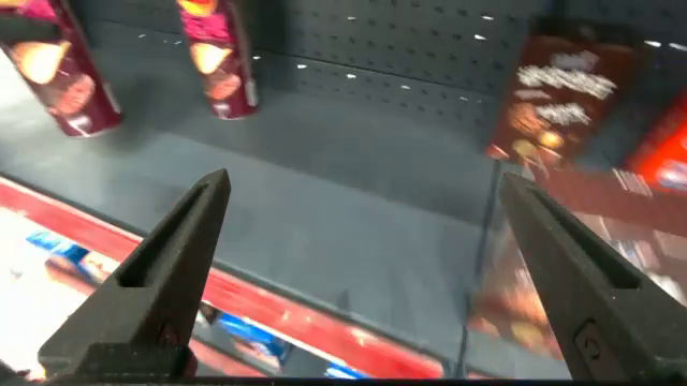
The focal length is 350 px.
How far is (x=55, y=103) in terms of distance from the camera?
14.44 inches

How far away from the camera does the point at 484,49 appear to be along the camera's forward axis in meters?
0.40

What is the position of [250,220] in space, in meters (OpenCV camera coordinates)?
(-0.094, 0.029, 0.362)

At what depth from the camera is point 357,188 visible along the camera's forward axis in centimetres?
38.5

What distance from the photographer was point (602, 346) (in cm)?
7.3

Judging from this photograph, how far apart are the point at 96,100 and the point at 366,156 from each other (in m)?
0.31

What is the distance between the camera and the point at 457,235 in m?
0.34

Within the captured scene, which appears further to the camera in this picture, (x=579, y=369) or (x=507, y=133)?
(x=507, y=133)

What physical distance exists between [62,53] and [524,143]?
0.49 metres

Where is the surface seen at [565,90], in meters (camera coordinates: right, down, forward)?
(0.218, -0.100, 0.340)

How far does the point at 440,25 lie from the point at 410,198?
8.21 inches

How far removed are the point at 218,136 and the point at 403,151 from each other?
0.759ft

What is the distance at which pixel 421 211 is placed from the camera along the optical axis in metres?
0.36

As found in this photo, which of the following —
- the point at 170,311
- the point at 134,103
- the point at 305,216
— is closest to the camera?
the point at 170,311

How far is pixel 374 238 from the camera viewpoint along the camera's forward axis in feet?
1.13

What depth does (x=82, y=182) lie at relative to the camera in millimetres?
394

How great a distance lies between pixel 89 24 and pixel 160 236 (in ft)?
2.33

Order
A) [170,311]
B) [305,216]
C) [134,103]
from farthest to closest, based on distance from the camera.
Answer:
[134,103]
[305,216]
[170,311]

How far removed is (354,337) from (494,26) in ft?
1.15

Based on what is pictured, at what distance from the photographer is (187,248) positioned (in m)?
0.09

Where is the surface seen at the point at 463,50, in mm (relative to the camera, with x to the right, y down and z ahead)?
(143, -167, 412)

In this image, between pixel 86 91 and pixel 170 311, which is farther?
pixel 86 91
